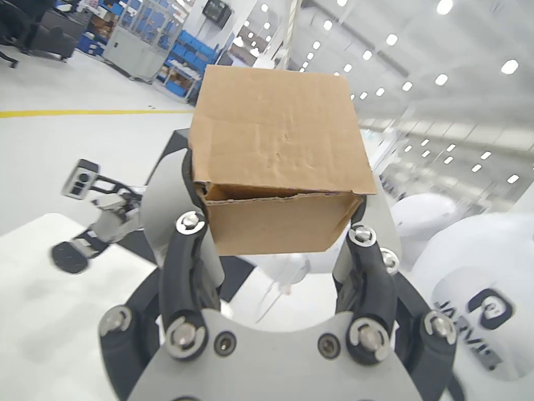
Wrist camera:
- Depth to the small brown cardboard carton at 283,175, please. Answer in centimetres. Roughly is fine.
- 10 cm
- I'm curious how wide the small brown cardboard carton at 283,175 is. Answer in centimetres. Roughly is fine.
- 8 cm
